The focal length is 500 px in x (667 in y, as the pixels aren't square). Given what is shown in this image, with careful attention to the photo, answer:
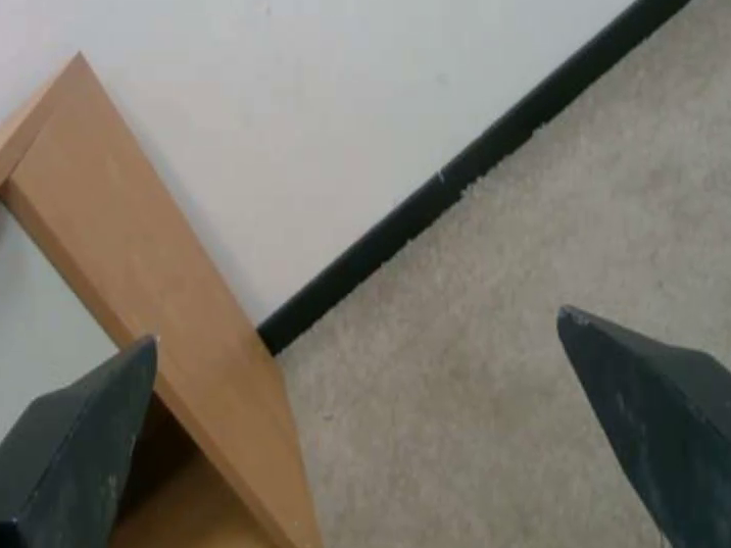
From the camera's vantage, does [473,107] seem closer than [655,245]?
No

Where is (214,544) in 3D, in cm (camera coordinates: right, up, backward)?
(-17.7, -23.9, -56.4)

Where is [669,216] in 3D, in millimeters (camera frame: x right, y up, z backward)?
(389, 55, -675)

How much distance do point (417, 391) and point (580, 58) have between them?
0.542 m

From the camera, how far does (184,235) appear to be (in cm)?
64.0

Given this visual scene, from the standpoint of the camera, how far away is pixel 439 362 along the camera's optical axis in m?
0.692

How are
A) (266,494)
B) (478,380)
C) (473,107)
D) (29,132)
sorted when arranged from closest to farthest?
(29,132)
(266,494)
(478,380)
(473,107)

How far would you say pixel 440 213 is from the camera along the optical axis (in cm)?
88.4

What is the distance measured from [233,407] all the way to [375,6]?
471mm

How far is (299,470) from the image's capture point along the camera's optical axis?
64.5 cm

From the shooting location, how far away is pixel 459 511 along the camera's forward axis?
1.815 ft

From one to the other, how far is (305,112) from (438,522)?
1.510 feet

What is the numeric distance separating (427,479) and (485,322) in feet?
0.630

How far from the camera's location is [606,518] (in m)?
0.492

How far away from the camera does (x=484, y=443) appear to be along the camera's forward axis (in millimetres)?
590

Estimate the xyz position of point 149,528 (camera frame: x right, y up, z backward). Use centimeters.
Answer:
(-28.3, -25.0, -62.1)

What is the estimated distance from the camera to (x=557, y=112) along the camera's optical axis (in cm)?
90.5

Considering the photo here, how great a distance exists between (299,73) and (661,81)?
0.581m

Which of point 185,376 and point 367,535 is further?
point 367,535

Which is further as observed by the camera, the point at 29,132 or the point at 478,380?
the point at 478,380

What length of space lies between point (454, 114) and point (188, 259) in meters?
0.468

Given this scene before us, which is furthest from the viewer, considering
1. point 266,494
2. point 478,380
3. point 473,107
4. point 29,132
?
point 473,107

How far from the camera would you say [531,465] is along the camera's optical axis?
1.816 ft
